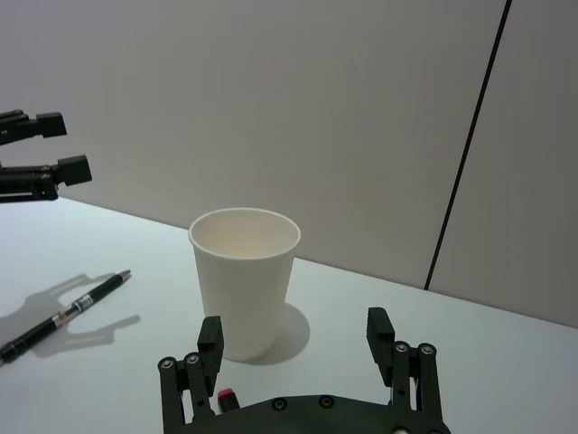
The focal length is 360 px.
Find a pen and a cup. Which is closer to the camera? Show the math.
Pen: pixel (16, 347), depth ≈ 30.3 cm
Cup: pixel (244, 246), depth ≈ 33.9 cm
Compare the depths: 30.3 < 33.9
Answer: pen
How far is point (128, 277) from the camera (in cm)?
42.3
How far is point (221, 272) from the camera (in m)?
0.27
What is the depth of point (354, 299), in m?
0.42
